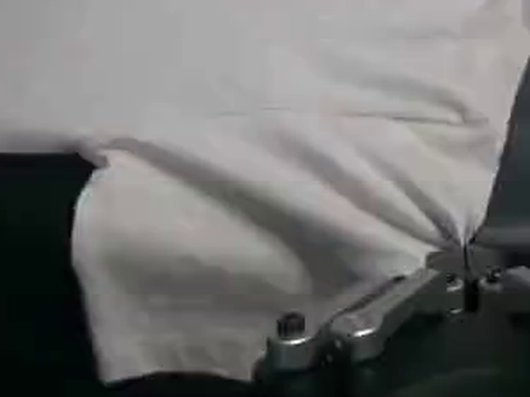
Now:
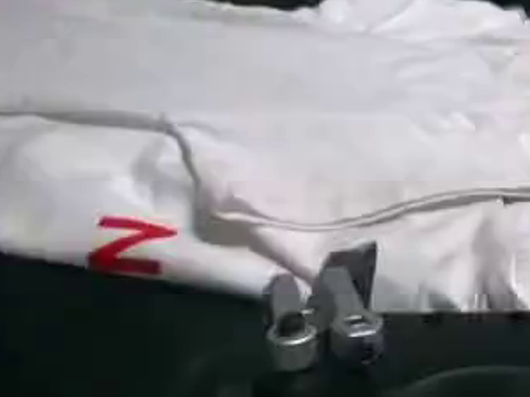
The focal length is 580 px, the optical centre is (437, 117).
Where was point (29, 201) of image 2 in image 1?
out of view
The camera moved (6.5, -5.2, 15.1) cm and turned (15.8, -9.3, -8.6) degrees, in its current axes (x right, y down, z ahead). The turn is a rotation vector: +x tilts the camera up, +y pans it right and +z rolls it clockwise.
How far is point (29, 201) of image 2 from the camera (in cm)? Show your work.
Match in image 1: out of view, so can't triangulate
Depth by eye: about 28.0 cm
